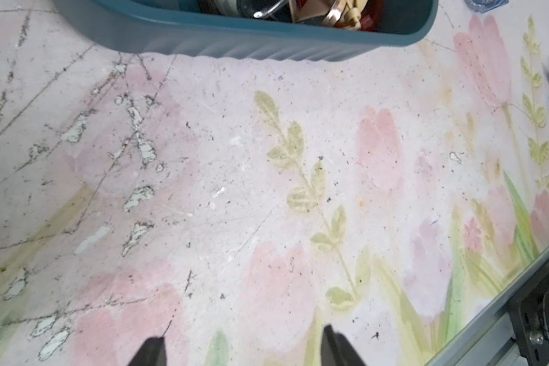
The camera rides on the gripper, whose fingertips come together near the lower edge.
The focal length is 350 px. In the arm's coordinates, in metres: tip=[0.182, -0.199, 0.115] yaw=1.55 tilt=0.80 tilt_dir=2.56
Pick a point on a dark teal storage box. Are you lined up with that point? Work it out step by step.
Dark teal storage box: pixel (157, 21)
Spot straight below the gripper: (150, 295)
Gap right in the picture ~ -0.018 m (measured in the arm's xy plane; from this camera angle, the point appears right of the landing spot)
Gap up in the picture ~ 0.108 m
Picture right, in the arm's axes = (cos(yaw), sin(yaw)) = (cos(1.55), sin(1.55)) = (0.021, 1.000)
Picture up, in the arm's axes = (-sin(yaw), cos(yaw)) = (-1.000, 0.021)
Move = gap right * picture right + gap up * picture up = -0.018 * (0.021, 1.000) + 0.108 * (-1.000, 0.021) = (-0.108, -0.016) m
Goal = tip + move = (0.182, -0.199) + (-0.108, -0.016) = (0.074, -0.215) m
Length of the move = sqrt((-0.108)**2 + (-0.016)**2) = 0.109 m
Lined up (within 0.02 m)? 0.109 >= 0.02, so no
